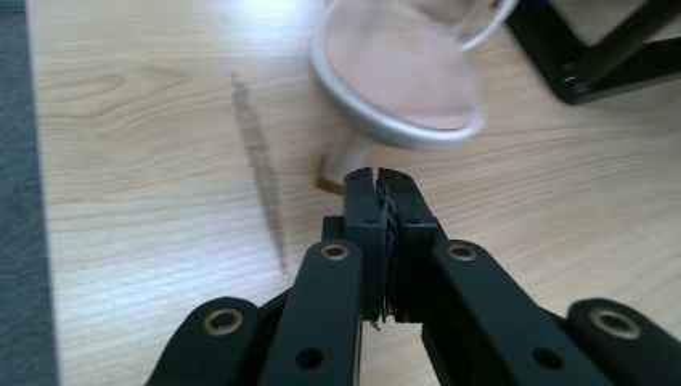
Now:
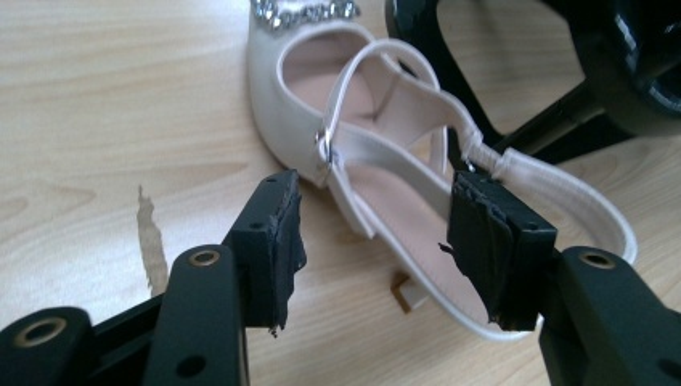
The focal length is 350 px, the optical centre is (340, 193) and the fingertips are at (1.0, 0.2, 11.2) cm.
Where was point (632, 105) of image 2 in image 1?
out of view
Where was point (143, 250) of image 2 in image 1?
[242, 131]
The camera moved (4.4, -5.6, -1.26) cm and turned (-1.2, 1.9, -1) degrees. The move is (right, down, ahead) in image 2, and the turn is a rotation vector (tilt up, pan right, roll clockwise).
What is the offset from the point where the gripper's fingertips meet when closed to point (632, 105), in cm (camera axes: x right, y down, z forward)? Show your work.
Same point in image 1: out of view, so can't triangulate
Estimated depth ≈ 14.5 cm
Right of the camera = (x - centre x) · depth / focal length = (632 - 340) · 14.5 / 350 = 12.1 cm
Down from the camera = (y - centre y) · depth / focal length = (105 - 193) · 14.5 / 350 = -3.6 cm
Offset = (right, down, depth) - fingertips = (12.1, -3.6, 14.5) - (1.0, 0.2, 11.2) = (11.1, -3.8, 3.3) cm
Between the fingers? no
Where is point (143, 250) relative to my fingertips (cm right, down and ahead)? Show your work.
Same point in image 1: (242, 131)
Lens distortion: small
Without the rotation = (242, 131) rotated by (1.2, -1.9, 1) degrees = (230, 121)
Shift in y = 121 - 250 = -129 px
Pixels from centre = 121 - 193 = -72 px
Depth = (focal length · move down - pixels from centre · move ahead) / shift = (350 · (-5.6) - (-72) · (-1.26)) / (-129) = (-1960 - 90.72) / (-129) = -2050.72 / (-129) = 15.9 cm
Right of the camera = (x - centre x) · depth / focal length = (143 - 340) · 15.9 / 350 = -8.9 cm
Down from the camera = (y - centre y) · depth / focal length = (250 - 193) · 15.9 / 350 = 2.6 cm
Offset = (right, down, depth) - fingertips = (-8.9, 2.6, 15.9) - (1.0, 0.2, 11.2) = (-9.9, 2.4, 4.7) cm
Between the fingers? no
